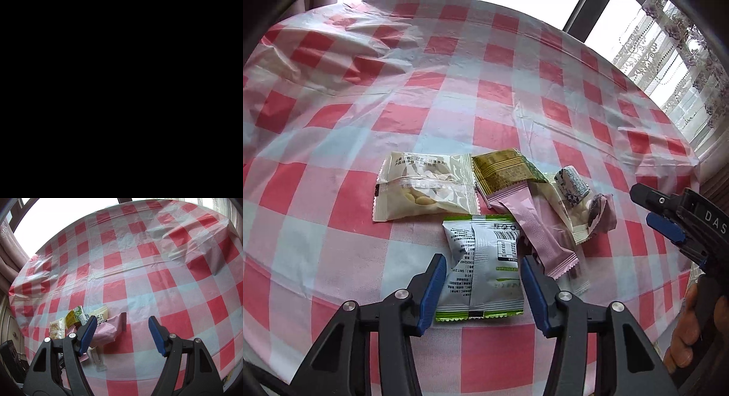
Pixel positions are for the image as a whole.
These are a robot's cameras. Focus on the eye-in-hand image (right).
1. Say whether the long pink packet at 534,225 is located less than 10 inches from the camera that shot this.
yes
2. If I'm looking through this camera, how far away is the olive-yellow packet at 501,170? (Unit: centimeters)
16.1 centimeters
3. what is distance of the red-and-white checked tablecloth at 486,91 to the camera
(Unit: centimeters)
25.0 centimeters
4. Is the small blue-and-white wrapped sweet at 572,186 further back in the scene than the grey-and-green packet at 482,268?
yes
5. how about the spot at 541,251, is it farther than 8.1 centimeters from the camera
yes
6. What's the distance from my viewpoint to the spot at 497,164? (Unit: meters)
0.163 meters
